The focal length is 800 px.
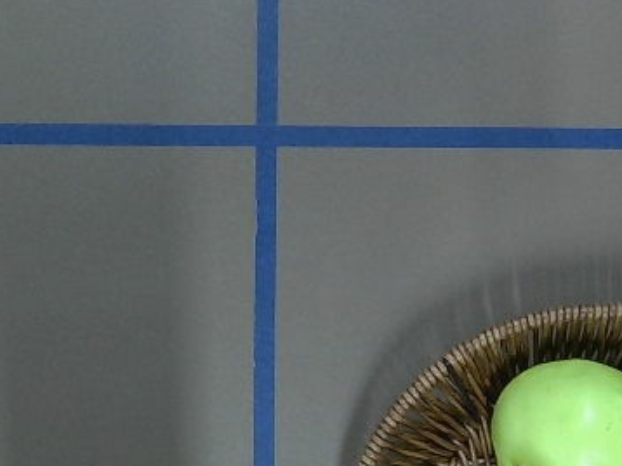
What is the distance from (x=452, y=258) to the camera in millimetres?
384

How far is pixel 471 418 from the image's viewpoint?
14.39 inches

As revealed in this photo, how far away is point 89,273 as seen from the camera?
0.385 meters

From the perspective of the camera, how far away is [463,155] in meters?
0.386

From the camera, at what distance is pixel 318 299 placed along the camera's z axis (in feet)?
1.257

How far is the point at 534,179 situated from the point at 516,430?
12.6 cm

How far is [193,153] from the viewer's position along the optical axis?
388 mm

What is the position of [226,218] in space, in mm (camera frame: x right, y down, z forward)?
(-40, -7, 386)

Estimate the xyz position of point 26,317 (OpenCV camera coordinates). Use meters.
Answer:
(-0.134, 0.040, 0.384)

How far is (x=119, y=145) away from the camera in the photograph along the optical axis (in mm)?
389

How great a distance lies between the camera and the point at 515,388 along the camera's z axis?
332 mm

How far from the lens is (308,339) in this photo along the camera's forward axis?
38.2 cm

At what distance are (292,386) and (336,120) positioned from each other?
129mm

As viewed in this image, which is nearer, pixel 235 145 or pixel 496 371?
pixel 496 371

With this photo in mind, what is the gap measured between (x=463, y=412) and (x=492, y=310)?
0.053 meters

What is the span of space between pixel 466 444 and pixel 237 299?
0.421ft

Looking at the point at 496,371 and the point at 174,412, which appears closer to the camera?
the point at 496,371

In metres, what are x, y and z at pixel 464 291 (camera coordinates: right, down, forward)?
(0.074, 0.028, 0.383)

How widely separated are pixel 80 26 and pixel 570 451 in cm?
29.2

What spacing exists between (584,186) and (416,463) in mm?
155
